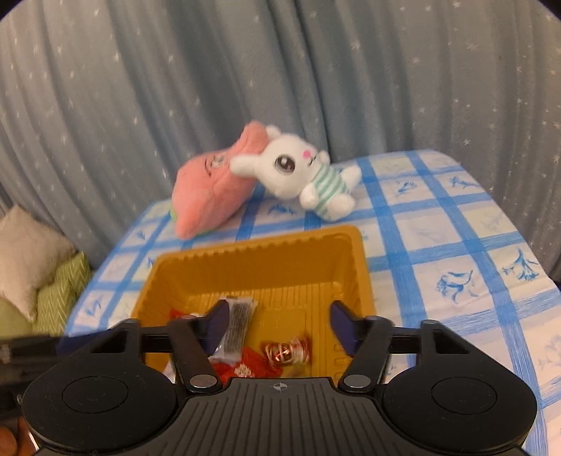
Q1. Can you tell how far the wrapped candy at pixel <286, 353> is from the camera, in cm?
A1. The wrapped candy at pixel <286, 353> appears at a camera distance of 24.6 cm.

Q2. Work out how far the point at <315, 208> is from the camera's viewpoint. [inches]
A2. The range from the camera to the point at <315, 208> is 15.3 in.

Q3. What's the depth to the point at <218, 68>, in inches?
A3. The range from the camera to the point at <218, 68> is 21.3 in.

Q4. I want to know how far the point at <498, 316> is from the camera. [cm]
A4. The range from the camera to the point at <498, 316> is 20.4 cm.

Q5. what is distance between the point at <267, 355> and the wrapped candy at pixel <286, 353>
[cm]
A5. The point at <267, 355> and the wrapped candy at pixel <286, 353> sit about 2.0 cm from each other.

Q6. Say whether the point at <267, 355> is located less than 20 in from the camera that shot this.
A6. yes

